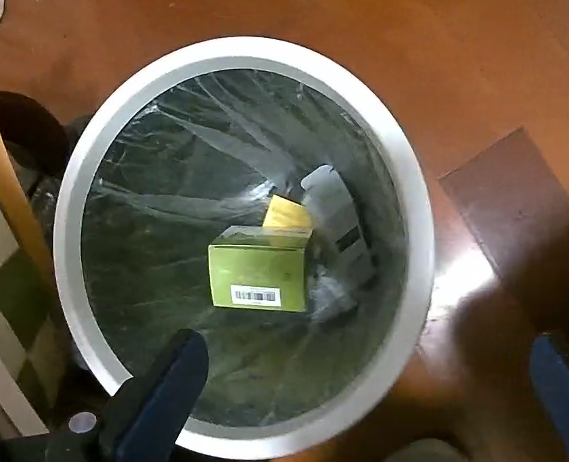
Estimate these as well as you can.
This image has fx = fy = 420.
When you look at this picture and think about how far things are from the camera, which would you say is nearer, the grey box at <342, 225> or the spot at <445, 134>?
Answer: The grey box at <342, 225>, I think.
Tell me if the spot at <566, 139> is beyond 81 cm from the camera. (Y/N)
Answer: N
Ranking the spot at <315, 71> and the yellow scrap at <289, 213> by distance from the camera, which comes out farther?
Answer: The yellow scrap at <289, 213>.
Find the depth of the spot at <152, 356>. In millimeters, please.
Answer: It's about 289 mm away.
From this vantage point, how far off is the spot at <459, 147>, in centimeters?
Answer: That's 44.0 cm.
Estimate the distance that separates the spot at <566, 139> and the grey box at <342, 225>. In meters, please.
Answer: Somewhere around 0.293 m.
